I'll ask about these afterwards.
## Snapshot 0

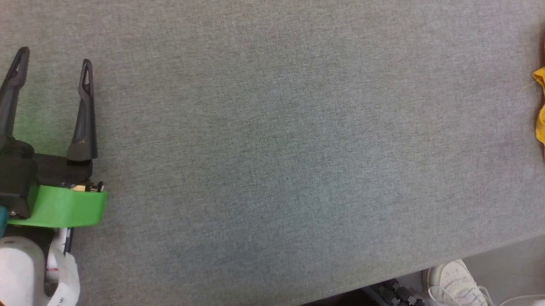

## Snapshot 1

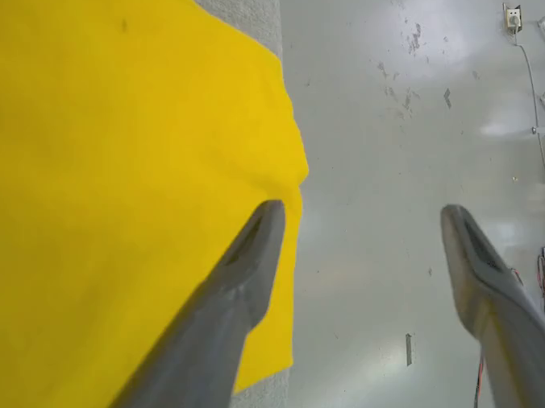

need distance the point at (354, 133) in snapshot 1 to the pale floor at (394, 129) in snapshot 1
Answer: 14.9 cm
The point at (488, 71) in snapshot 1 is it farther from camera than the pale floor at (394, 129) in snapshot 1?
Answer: yes
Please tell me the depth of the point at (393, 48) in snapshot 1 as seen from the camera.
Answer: 92.4 cm
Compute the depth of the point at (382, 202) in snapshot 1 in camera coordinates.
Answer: 90.0 cm
